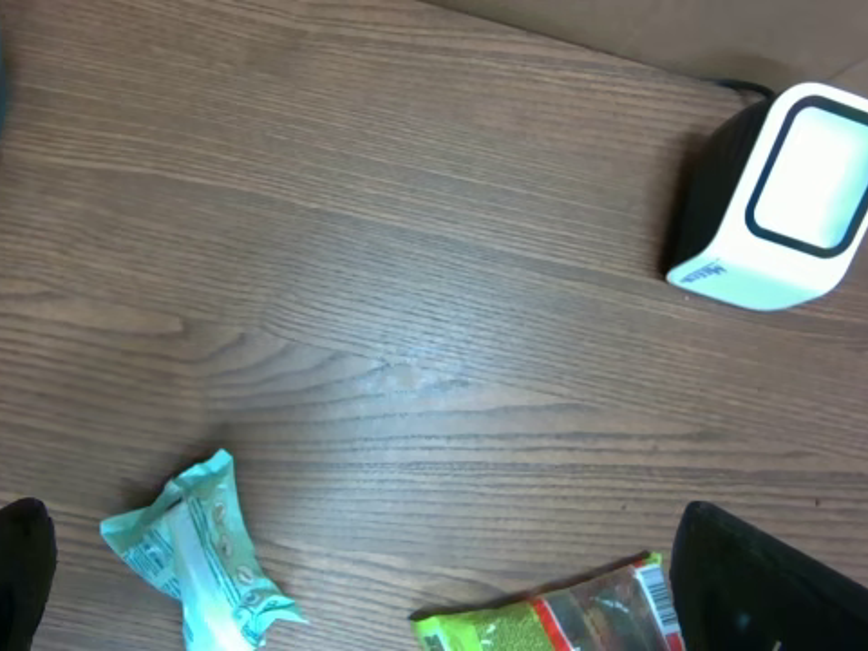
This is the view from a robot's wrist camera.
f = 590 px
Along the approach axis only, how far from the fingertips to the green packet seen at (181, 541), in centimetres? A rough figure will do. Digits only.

16

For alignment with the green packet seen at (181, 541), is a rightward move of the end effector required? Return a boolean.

False

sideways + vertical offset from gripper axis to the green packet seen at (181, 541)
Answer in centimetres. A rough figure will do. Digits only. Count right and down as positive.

(-9, 17)

